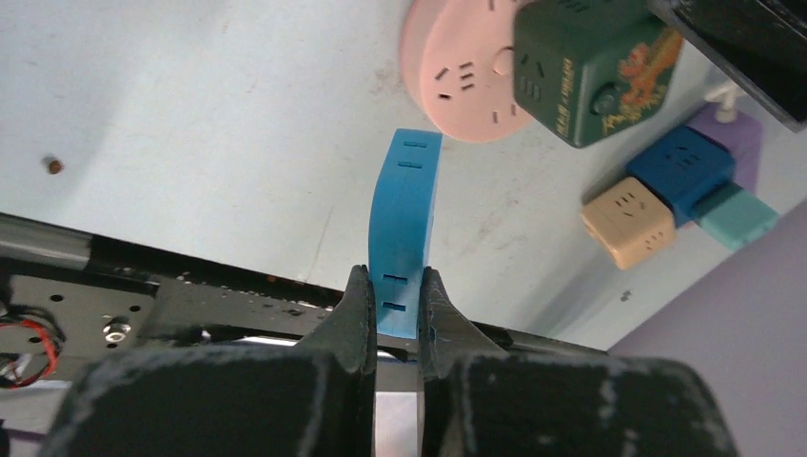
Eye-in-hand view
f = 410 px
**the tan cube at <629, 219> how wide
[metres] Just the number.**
0.060

